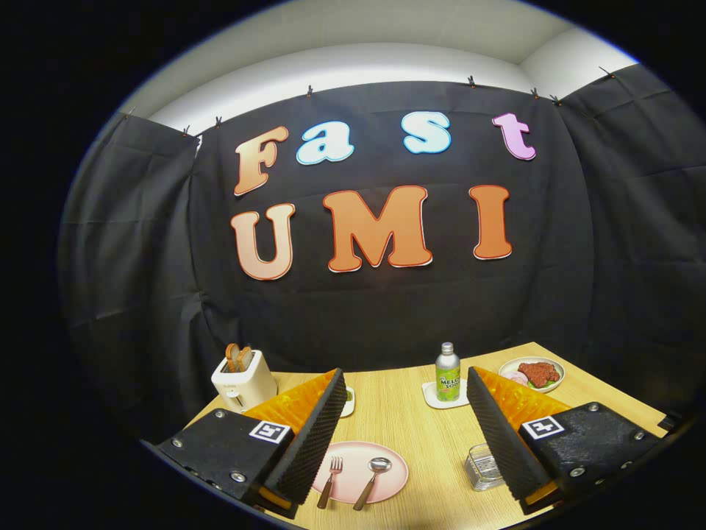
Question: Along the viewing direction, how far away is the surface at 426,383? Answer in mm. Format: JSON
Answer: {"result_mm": 571}

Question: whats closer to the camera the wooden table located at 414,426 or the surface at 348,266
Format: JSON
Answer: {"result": "wooden table located at 414,426"}

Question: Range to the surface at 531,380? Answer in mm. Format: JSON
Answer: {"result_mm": 421}

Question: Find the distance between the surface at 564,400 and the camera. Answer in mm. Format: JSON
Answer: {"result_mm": 306}

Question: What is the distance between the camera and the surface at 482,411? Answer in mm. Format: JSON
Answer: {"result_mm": 85}

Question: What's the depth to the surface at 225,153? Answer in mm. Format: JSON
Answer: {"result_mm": 855}

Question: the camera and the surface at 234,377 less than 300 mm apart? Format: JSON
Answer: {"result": false}

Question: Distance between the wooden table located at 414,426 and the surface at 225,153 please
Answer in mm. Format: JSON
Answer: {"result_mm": 1288}

